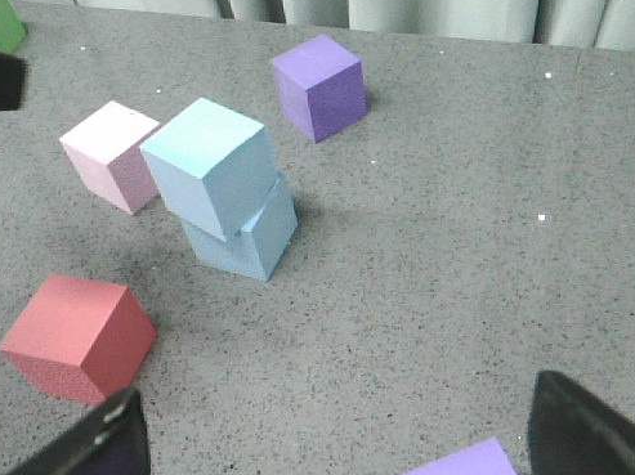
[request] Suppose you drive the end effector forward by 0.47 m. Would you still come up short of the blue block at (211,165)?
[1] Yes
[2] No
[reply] 2
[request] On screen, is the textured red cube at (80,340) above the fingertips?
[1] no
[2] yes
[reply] 2
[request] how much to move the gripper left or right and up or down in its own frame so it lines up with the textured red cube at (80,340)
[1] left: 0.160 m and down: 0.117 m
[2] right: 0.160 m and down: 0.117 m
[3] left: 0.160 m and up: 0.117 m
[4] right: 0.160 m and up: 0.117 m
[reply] 1
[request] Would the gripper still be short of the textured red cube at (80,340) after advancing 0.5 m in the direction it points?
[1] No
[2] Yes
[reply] 1
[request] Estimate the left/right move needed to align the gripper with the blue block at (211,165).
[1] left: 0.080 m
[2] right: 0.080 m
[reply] 1
